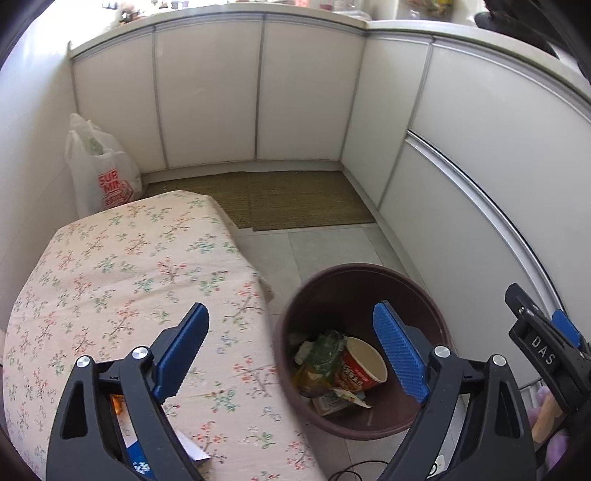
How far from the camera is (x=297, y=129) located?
87.8 centimetres

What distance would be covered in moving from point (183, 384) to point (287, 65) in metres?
0.96

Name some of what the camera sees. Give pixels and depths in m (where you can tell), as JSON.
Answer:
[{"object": "red noodle cup", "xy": [364, 365], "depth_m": 0.413}, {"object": "white plastic bag", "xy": [100, 170]}, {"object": "crumpled green wrapper", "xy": [325, 352], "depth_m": 0.436}, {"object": "brown bin", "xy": [325, 281], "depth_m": 0.329}, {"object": "flat paper packet", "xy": [332, 400], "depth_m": 0.398}, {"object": "flowered tablecloth", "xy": [140, 266], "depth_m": 0.329}]

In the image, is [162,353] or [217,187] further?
[217,187]

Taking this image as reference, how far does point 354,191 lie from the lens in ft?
3.31

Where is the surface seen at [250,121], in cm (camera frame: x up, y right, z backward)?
(49.1, -16.3, -81.1)

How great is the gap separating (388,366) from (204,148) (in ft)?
3.21

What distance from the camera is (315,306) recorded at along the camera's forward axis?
0.35 m

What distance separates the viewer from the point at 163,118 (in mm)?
693

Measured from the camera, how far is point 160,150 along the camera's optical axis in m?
0.79

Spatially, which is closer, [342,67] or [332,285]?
[332,285]

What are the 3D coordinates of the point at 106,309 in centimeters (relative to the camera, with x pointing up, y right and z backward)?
(-10.3, -29.7, -26.4)

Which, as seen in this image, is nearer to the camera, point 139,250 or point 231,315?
point 231,315

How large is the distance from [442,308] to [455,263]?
0.13 meters

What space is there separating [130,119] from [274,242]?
2.546ft

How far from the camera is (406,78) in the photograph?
1.587 feet

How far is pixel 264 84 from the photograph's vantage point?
2.313 feet

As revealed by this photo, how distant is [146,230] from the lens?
0.39 meters
